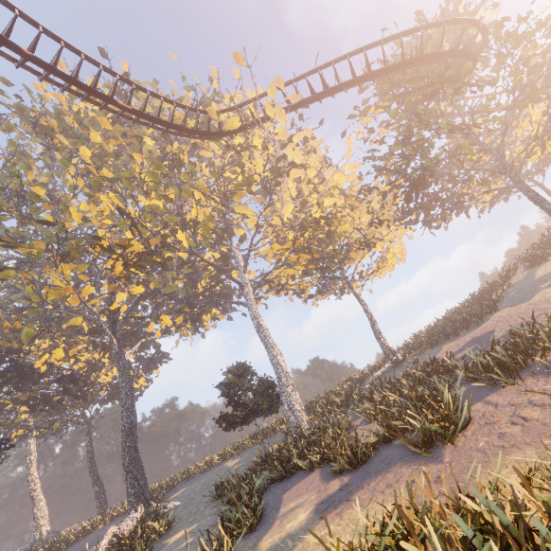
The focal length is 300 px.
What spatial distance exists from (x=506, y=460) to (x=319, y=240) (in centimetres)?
2391

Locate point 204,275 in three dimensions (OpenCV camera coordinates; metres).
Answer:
(-5.95, -0.09, 25.63)

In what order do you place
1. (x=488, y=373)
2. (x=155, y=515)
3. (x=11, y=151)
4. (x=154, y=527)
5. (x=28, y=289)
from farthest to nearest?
(x=11, y=151), (x=28, y=289), (x=155, y=515), (x=154, y=527), (x=488, y=373)

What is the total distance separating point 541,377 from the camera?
8401mm

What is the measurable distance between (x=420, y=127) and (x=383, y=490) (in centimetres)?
1812

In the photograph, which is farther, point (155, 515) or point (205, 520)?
point (155, 515)

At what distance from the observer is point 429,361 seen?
1778cm

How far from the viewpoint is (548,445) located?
608 cm

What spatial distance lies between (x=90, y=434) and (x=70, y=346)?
12.1 meters

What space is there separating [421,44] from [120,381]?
31.3 metres

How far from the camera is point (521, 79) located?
1582cm

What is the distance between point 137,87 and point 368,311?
80.1 ft

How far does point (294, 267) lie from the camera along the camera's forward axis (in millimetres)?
25865

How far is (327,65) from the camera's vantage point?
58.2ft

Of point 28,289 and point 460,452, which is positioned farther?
point 28,289

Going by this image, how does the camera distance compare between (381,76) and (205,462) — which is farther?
(205,462)

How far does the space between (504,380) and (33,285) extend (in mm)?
28112

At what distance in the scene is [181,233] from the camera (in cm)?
2590

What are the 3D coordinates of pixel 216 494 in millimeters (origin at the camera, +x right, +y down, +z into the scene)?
(-3416, 12630, 17937)

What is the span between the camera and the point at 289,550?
7.55 m

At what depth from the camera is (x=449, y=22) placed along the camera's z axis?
14903mm

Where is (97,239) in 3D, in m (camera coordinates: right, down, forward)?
(-11.64, -2.43, 19.92)

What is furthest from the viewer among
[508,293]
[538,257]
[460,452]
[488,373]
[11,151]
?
[11,151]
